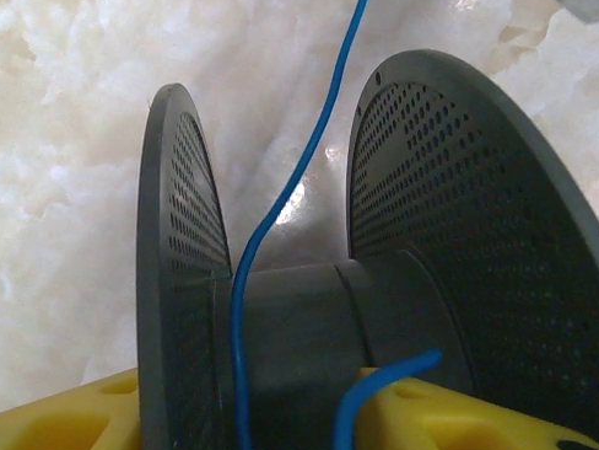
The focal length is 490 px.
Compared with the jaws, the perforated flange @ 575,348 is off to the right.
